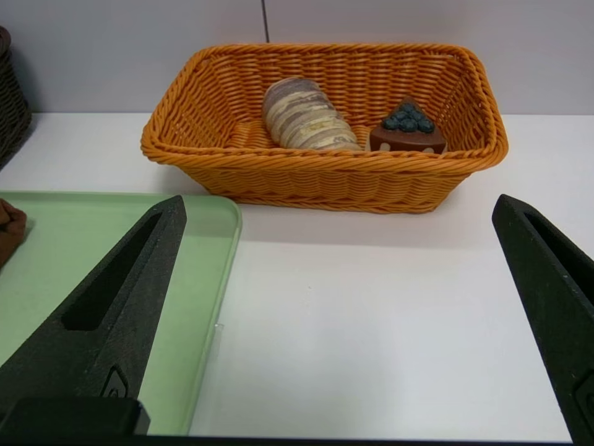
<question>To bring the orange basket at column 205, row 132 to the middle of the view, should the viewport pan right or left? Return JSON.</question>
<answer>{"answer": "left"}</answer>
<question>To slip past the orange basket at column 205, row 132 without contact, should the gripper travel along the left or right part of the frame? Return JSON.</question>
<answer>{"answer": "right"}</answer>
